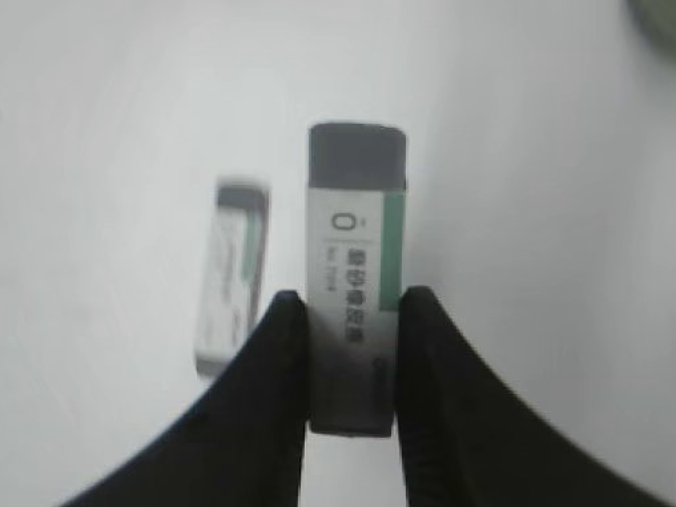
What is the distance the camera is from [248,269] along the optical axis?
0.22 metres

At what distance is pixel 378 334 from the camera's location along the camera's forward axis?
0.11 metres

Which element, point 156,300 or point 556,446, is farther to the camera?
point 156,300

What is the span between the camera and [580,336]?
0.728 feet

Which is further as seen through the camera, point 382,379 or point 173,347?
point 173,347

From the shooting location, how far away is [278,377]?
0.293 feet

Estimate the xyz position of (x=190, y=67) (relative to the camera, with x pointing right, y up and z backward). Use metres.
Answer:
(-0.048, 0.061, -0.213)

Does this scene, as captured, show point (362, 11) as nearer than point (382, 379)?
No

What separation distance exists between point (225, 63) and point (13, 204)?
83 mm

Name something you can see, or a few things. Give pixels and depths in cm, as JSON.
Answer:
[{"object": "eraser", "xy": [357, 245], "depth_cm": 10.3}]

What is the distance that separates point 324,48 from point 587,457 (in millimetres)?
169

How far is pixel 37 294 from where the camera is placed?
0.726 ft

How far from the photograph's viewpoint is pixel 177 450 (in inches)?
2.89

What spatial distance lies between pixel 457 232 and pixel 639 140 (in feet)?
0.23

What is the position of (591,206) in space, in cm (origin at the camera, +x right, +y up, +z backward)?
(8.6, 1.6, -21.8)

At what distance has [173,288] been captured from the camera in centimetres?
22.1

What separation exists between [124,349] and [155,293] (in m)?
0.02

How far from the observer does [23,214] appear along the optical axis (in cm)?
21.9
